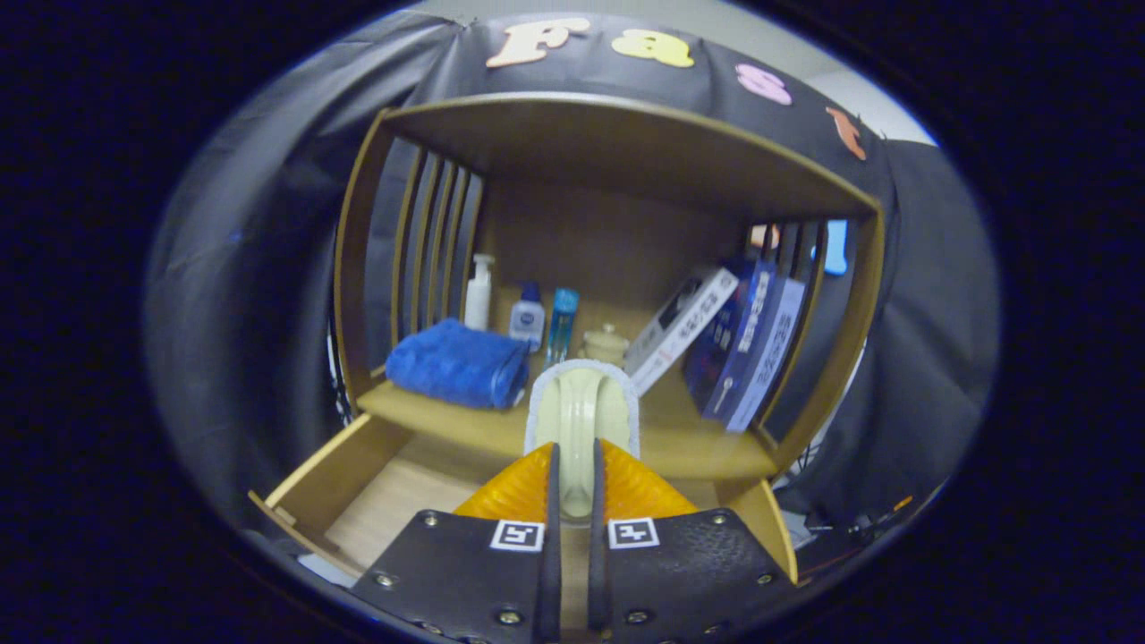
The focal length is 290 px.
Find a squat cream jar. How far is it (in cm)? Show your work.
Location: (606, 344)
Endpoints: (582, 337), (627, 348)
Apparent size = √((627 - 582)² + (348 - 337)²) = 46 px
Real size ≈ 7.9 cm
Depth = focal length · real size / apparent size = 290 · 7.9 / 46 = 49.8 cm
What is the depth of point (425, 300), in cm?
40.7
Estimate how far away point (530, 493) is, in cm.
9.1
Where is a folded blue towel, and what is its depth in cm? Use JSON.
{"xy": [459, 364], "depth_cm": 32.7}
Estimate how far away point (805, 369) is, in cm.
64.0
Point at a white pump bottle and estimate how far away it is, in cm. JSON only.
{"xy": [479, 291], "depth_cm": 48.8}
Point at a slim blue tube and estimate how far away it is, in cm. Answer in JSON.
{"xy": [563, 324], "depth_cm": 50.0}
